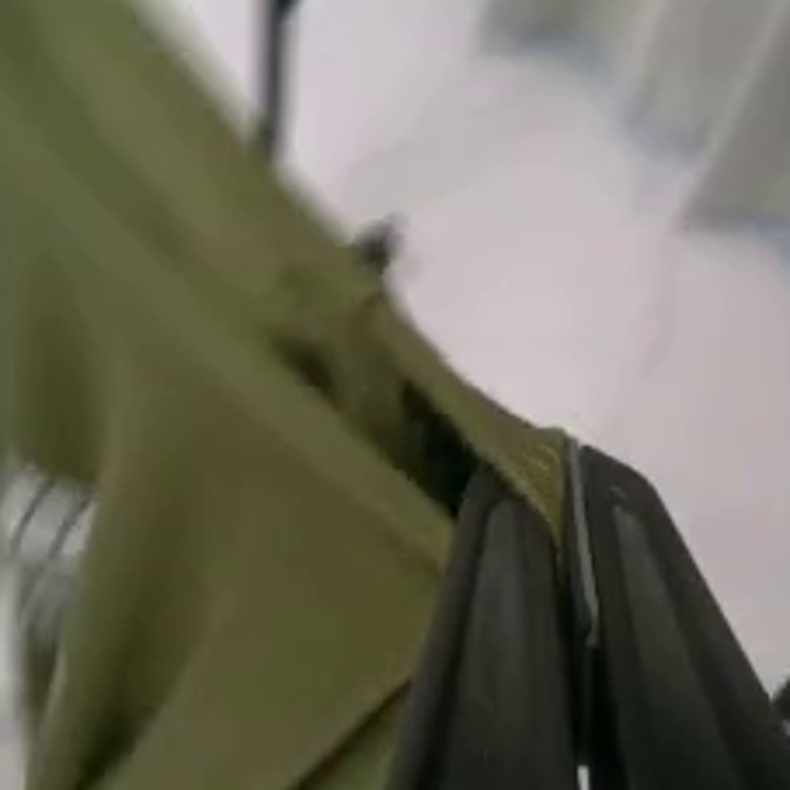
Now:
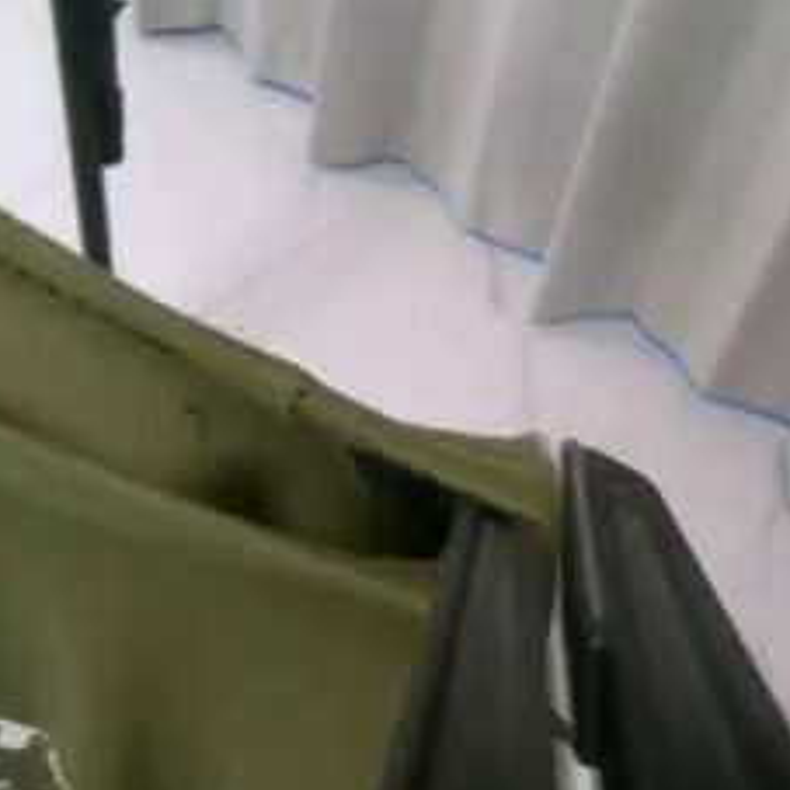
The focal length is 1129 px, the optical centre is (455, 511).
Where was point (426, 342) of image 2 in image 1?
[570, 231]
